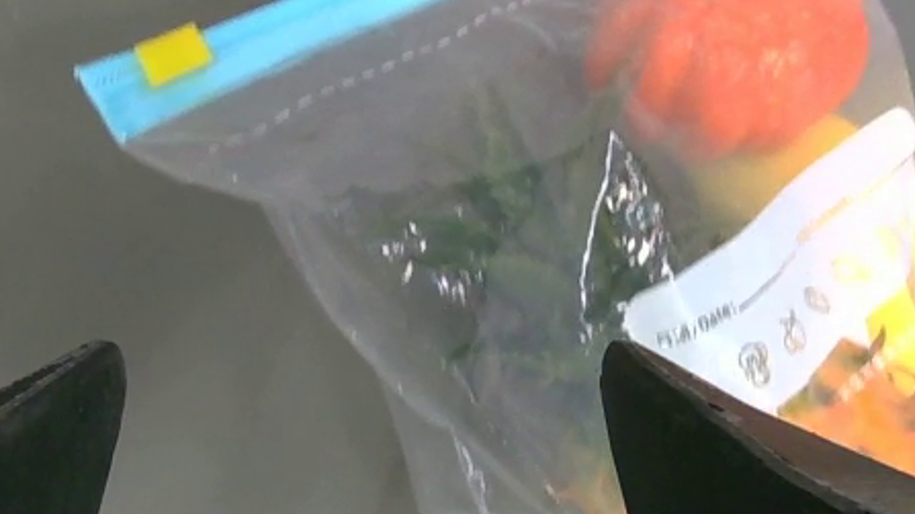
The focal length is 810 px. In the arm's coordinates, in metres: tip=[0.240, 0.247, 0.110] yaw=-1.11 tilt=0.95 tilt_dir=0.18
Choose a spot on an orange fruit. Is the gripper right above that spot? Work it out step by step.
Orange fruit: pixel (729, 27)
Where the gripper would land: (247, 323)
Gap right in the picture ≈ 0.121 m
Gap up in the picture ≈ 0.085 m
Picture right, in the arm's axes = (cos(yaw), sin(yaw)) = (cos(-1.11), sin(-1.11)) = (0.445, -0.896)
Picture up, in the arm's axes = (-sin(yaw), cos(yaw)) = (0.896, 0.445)
Move = gap right · picture right + gap up · picture up = 0.121 · (0.445, -0.896) + 0.085 · (0.896, 0.445) = (0.130, -0.071) m
Target = tip + move = (0.240, 0.247) + (0.130, -0.071) = (0.370, 0.176) m
Length of the move = √(0.130² + (-0.071)²) = 0.148 m
Lined up (within 0.02 m)? 0.148 ≥ 0.02, so no
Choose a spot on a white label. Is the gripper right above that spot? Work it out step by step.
White label: pixel (770, 287)
Where the gripper would land: (247, 323)
Gap right in the picture ≈ 0.102 m
Gap up in the picture ≈ 0.013 m
Picture right, in the arm's axes = (cos(yaw), sin(yaw)) = (cos(-1.11), sin(-1.11)) = (0.445, -0.896)
Picture up, in the arm's axes = (-sin(yaw), cos(yaw)) = (0.896, 0.445)
Move = gap right · picture right + gap up · picture up = 0.102 · (0.445, -0.896) + 0.013 · (0.896, 0.445) = (0.057, -0.086) m
Target = tip + move = (0.240, 0.247) + (0.057, -0.086) = (0.297, 0.161) m
Length of the move = √(0.057² + (-0.086)²) = 0.103 m
Lined up (within 0.02 m)? 0.103 ≥ 0.02, so no
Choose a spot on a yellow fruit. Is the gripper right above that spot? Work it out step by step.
Yellow fruit: pixel (780, 170)
Where the gripper would land: (247, 323)
Gap right in the picture ≈ 0.124 m
Gap up in the picture ≈ 0.043 m
Picture right, in the arm's axes = (cos(yaw), sin(yaw)) = (cos(-1.11), sin(-1.11)) = (0.445, -0.896)
Picture up, in the arm's axes = (-sin(yaw), cos(yaw)) = (0.896, 0.445)
Move = gap right · picture right + gap up · picture up = 0.124 · (0.445, -0.896) + 0.043 · (0.896, 0.445) = (0.094, -0.092) m
Target = tip + move = (0.240, 0.247) + (0.094, -0.092) = (0.334, 0.155) m
Length of the move = √(0.094² + (-0.092)²) = 0.132 m
Lined up (within 0.02 m)? 0.132 ≥ 0.02, so no
